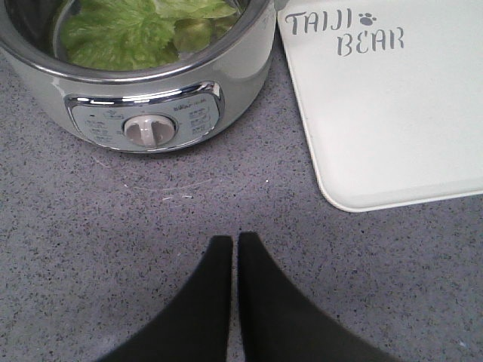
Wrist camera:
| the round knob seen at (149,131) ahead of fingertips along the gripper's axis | 16.9 cm |
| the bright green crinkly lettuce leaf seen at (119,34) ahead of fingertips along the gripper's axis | 26.7 cm |
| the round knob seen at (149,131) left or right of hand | Left |
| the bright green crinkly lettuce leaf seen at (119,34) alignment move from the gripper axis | Left 10.0 cm and up 5.8 cm |
